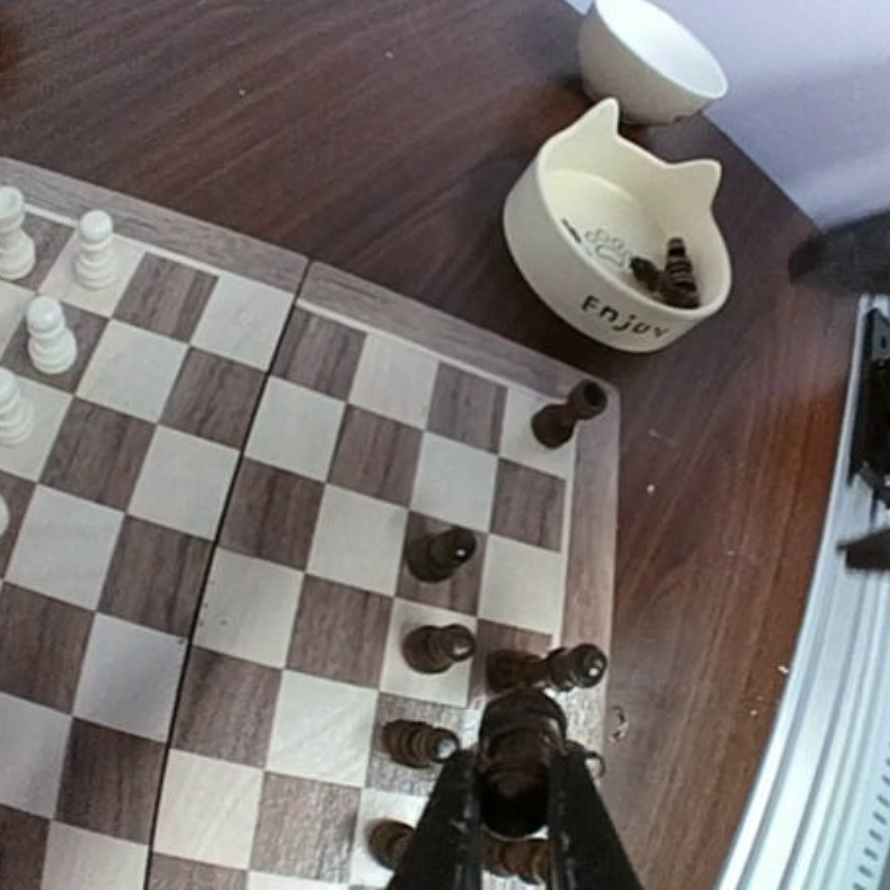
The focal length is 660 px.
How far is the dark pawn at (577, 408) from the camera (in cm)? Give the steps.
True span ≈ 3.2 cm
Edges: (536, 438), (602, 392)
Span in pixels = √((602 - 536)² + (438 - 392)²) = 80 px
Distance from the camera = focal length × true span / span in pixels = 660 × 3.2 / 80 = 26.4 cm
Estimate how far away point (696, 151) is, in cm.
48.2
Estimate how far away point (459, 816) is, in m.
0.073
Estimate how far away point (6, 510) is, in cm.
15.2
